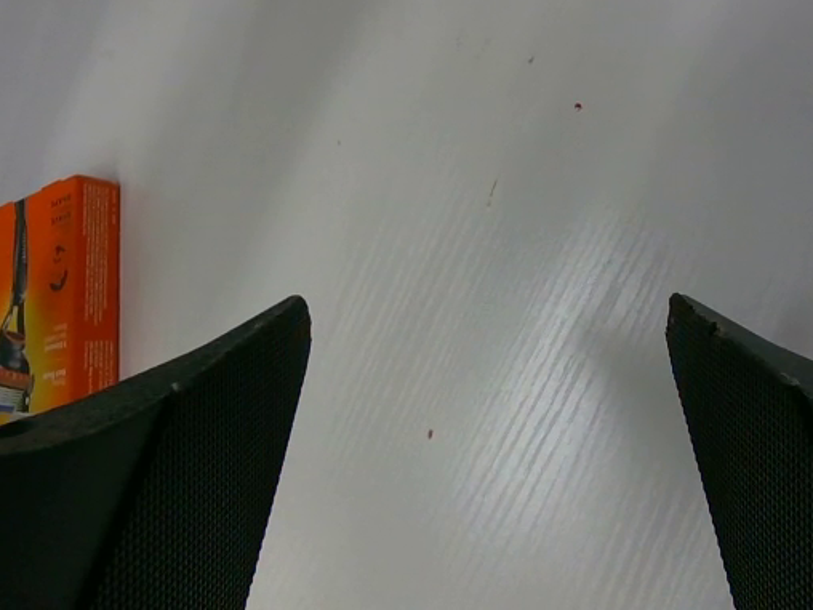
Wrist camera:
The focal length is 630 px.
**Question:** Which way should the end effector shift to line up with the orange pack, left or right? Reply in plain English.
**Answer:** Easy: left.

**Question:** So how far away from us is the orange pack in this picture? Reply in plain English.
**Answer:** Estimated at 341 mm.

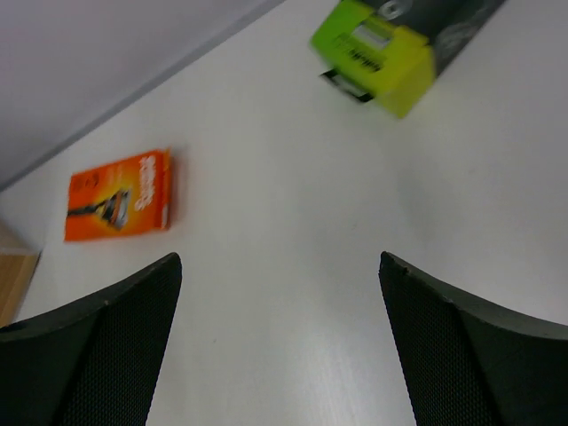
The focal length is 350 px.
**Question:** Which way should the end effector shift to line up with the orange pack, left or right? Reply in plain English.
**Answer:** Easy: left.

**Question:** So how far away from us is the orange pack in this picture? Reply in plain English.
**Answer:** Estimated at 439 mm.

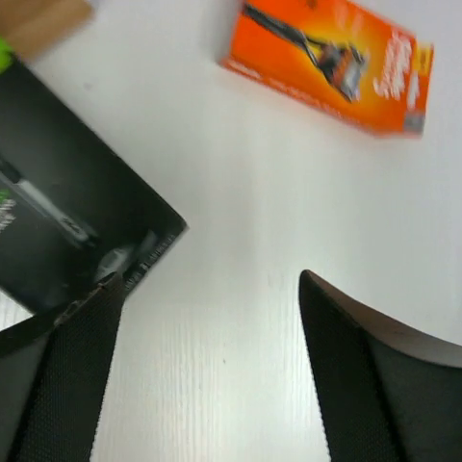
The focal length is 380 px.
**Question:** Which way should the end effector shift to line up with the orange pack, left or right? Reply in plain English.
**Answer:** Easy: right.

**Question:** So how far away from us is the orange pack in this picture? Reply in plain English.
**Answer:** Estimated at 326 mm.

